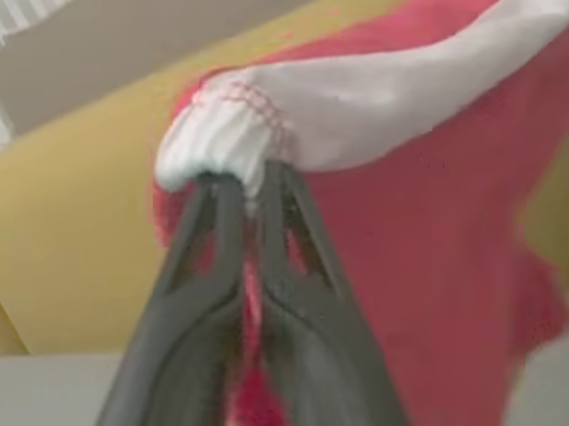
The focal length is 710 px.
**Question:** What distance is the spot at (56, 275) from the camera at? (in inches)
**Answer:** 49.9 inches or so.

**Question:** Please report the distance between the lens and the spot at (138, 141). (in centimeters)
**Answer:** Approximately 96.6 centimeters.

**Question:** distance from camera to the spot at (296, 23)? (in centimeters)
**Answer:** The spot at (296, 23) sits about 81.0 centimeters away.

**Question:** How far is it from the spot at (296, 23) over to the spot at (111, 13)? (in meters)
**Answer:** 0.654 meters

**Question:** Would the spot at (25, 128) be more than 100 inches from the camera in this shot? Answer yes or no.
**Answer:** No

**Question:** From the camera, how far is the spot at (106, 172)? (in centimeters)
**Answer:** Close to 103.3 centimeters.

